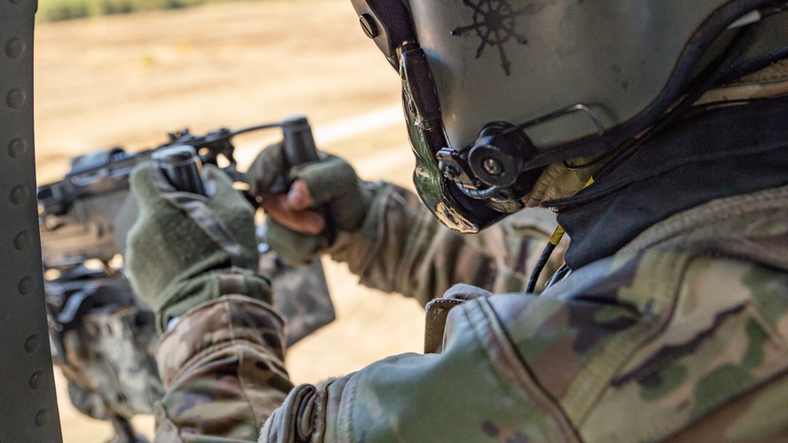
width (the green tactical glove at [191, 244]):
112 mm
